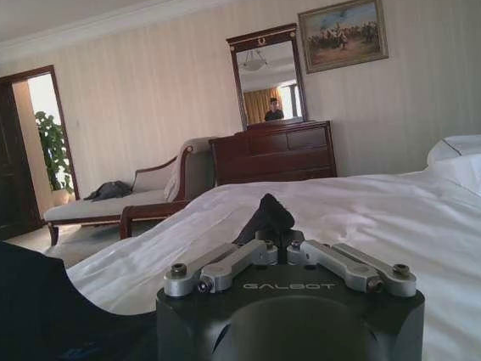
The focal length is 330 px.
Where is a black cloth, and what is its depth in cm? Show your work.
Location: (114, 188)
Edges: (91, 193), (129, 187)
Size in the image = sqrt((129 - 91)**2 + (193 - 187)**2) = 38 px
True size ~ 43.1 cm
Distance = focal length * true size / size in the image = 330 * 43.1 / 38 = 374.3 cm
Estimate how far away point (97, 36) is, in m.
3.931
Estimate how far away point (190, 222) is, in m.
1.069
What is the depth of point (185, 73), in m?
3.730
